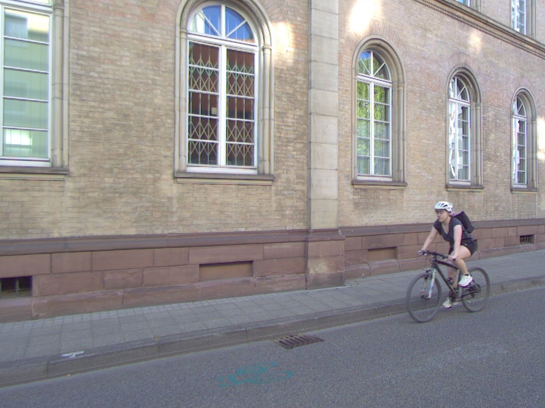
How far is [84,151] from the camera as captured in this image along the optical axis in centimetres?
565

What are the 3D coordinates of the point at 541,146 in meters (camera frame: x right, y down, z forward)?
(8.29, -1.71, 11.93)

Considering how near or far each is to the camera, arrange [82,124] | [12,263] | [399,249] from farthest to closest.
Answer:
[399,249] > [82,124] > [12,263]

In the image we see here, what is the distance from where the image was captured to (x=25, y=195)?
5.42 m

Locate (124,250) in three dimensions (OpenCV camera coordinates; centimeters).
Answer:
(-198, 60, 581)

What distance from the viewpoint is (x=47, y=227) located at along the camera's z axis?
551 centimetres

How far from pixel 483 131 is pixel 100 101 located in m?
8.98

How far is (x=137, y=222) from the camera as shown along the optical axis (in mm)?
5932

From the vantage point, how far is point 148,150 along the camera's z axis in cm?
598

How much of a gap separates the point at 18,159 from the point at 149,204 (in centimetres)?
167

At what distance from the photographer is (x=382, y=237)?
816cm

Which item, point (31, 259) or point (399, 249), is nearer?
point (31, 259)

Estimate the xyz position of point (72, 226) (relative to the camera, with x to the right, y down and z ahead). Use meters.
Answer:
(-2.57, 0.28, 5.62)

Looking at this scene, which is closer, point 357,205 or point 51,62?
point 51,62

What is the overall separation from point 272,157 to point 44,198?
317 centimetres

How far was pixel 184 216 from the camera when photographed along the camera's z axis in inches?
243

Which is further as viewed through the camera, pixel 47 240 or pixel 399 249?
pixel 399 249

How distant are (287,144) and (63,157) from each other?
3.21m

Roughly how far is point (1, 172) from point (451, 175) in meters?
9.03

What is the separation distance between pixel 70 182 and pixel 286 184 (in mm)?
3079

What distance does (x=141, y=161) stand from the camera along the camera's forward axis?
5.93 m

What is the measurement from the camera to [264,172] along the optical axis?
666 cm

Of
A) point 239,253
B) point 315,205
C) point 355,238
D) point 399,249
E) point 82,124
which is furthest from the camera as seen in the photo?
point 399,249
